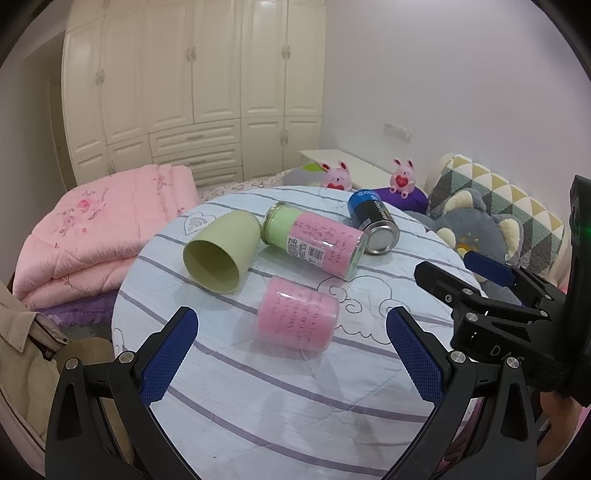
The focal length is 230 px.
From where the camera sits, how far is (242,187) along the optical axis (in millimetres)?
1512

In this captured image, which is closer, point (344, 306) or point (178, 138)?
point (344, 306)

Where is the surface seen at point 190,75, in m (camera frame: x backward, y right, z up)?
(-1.284, -0.779, 1.304)

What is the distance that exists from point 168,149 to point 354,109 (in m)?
1.526

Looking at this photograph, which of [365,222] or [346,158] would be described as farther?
[346,158]

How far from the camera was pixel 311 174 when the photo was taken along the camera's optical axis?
1.342m

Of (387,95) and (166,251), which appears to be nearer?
(166,251)

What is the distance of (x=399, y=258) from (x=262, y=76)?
1.891m

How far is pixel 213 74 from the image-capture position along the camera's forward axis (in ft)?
4.444

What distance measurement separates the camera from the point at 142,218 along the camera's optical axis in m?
0.736

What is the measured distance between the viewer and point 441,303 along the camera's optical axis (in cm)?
25.2

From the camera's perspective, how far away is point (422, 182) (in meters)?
1.155

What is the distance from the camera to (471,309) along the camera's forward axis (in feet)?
0.292

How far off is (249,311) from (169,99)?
1.851 meters

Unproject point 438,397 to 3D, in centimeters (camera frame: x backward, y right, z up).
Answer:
(-5.4, 5.2, -5.4)

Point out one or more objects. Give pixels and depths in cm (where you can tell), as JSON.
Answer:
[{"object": "round table", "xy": [259, 399], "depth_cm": 16.4}, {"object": "folded pink quilt", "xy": [96, 229], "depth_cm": 61.7}, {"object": "short pink jar", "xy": [297, 318], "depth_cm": 18.6}, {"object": "blue-black can", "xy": [374, 222], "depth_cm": 30.7}, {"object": "pale green cup", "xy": [221, 254]}, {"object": "tall pink-and-green jar", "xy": [314, 240], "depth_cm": 27.5}]

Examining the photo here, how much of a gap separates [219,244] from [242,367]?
0.127 m

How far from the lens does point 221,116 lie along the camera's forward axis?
1598mm
